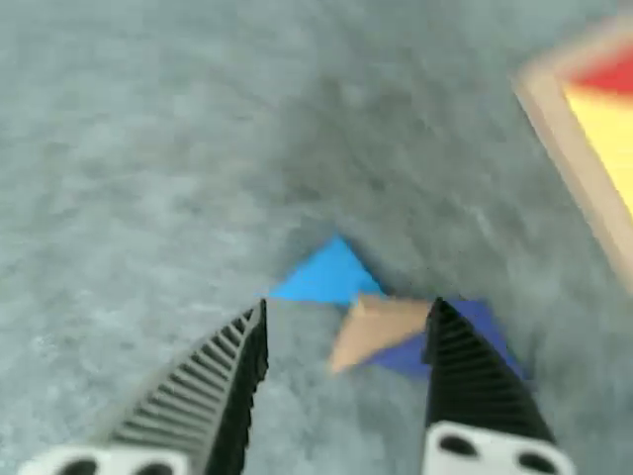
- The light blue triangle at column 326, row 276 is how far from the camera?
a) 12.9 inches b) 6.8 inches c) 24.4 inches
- b) 6.8 inches
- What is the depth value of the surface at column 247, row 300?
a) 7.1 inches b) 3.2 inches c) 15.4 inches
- a) 7.1 inches
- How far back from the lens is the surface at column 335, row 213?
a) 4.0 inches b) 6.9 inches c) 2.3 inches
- b) 6.9 inches
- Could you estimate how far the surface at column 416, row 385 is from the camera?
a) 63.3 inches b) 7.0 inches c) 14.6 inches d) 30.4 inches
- b) 7.0 inches
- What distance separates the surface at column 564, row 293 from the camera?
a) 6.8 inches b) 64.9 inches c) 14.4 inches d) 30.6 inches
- a) 6.8 inches
